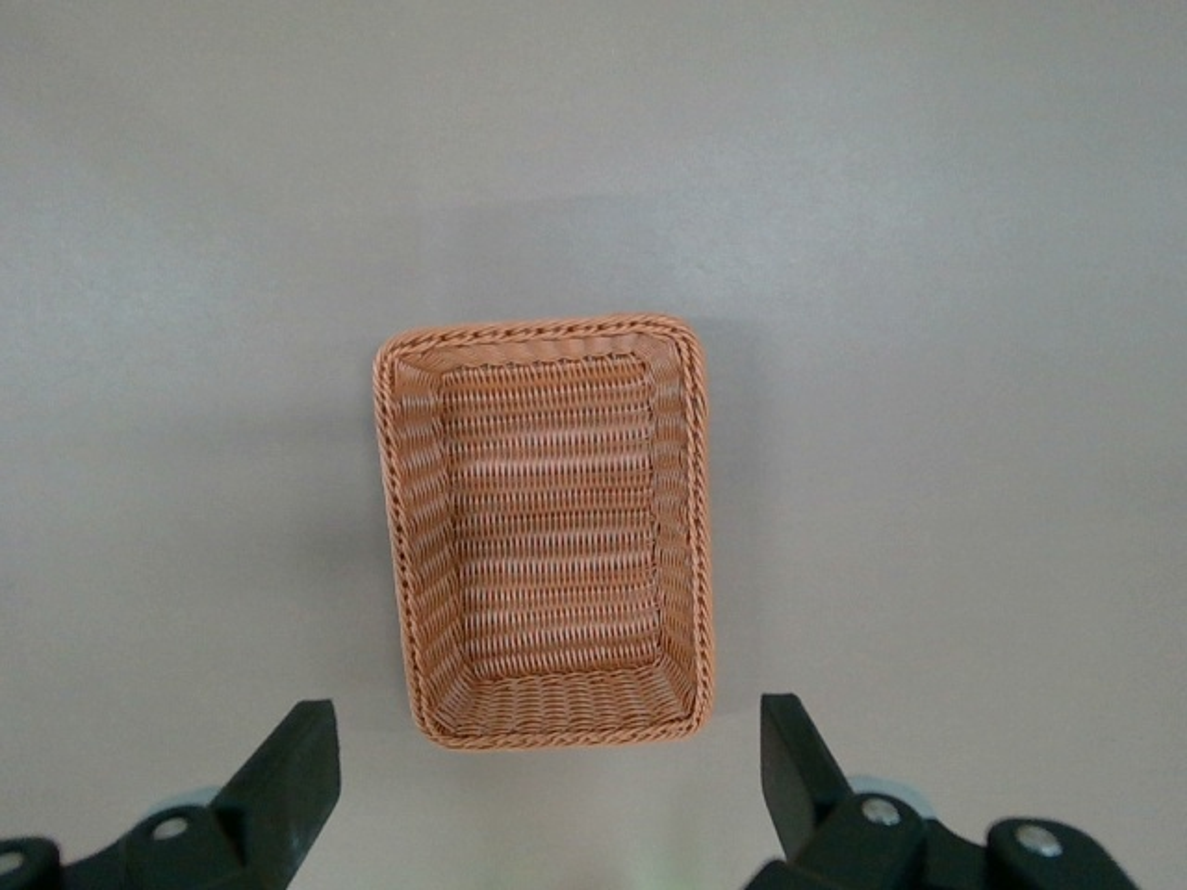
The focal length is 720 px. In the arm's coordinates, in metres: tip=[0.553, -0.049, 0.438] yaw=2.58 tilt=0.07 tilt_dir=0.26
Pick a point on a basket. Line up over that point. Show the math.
Basket: pixel (542, 444)
Going straight down, the gripper lands at: (604, 432)
Error right in the image ≈ -0.051 m
Error up in the image ≈ -0.009 m
Image right, in the arm's axes = (cos(yaw), sin(yaw)) = (cos(2.58), sin(2.58)) = (-0.846, 0.533)
Image up, in the arm's axes = (-sin(yaw), cos(yaw)) = (-0.533, -0.846)
Move = error right * image right + error up * image up = -0.051 * (-0.846, 0.533) + (-0.009) * (-0.533, -0.846) = (0.048, -0.020) m
New position = tip + move = (0.553, -0.049) + (0.048, -0.020) = (0.601, -0.069) m
Length of the move = sqrt(0.048^2 + (-0.020)^2) = 0.052 m
Lined up before the move (within 0.02 m)? 0.052 >= 0.02, so no
